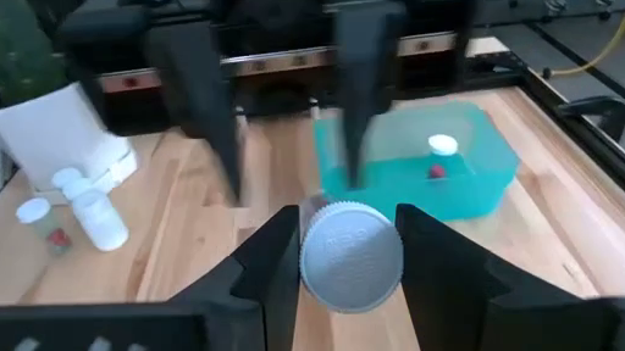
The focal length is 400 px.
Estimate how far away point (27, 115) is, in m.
0.374
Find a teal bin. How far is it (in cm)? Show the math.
Position in the image: (458, 196)
Edges: (319, 178), (514, 153)
Apparent size = √((514 - 319)² + (178 - 153)²) = 197 px
Physical size ≈ 18.2 cm
Distance = focal length · physical size / apparent size = 400 · 18.2 / 197 = 37.0 cm
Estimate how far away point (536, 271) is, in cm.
33.6
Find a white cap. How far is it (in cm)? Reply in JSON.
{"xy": [34, 209], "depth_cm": 36.9}
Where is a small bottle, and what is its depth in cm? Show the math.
Position in the image: (97, 215)
Edges: (74, 180), (118, 248)
Apparent size = √((118 - 74)² + (248 - 180)²) = 81 px
Physical size ≈ 8.0 cm
Distance = focal length · physical size / apparent size = 400 · 8.0 / 81 = 39.5 cm
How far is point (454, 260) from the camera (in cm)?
7.1
